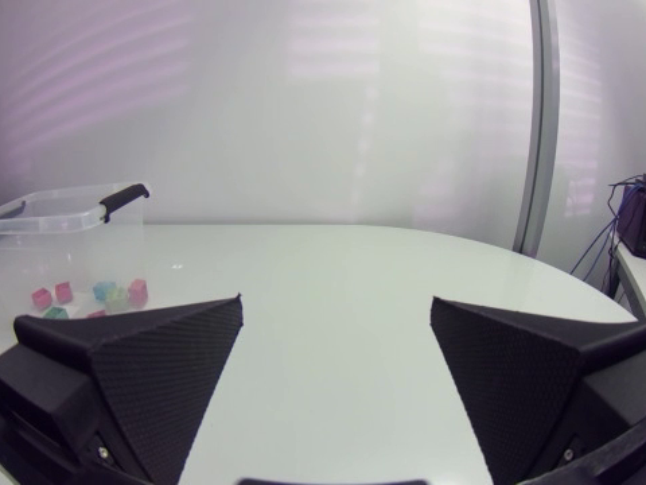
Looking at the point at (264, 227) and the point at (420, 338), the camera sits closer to the point at (420, 338).
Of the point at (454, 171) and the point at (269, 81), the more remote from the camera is the point at (454, 171).
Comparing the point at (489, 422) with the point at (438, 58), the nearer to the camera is the point at (489, 422).
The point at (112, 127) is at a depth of 0.684 metres.
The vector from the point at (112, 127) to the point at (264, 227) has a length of 0.549 metres.
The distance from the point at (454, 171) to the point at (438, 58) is 0.327 metres.
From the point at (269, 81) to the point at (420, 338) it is 0.669 metres.
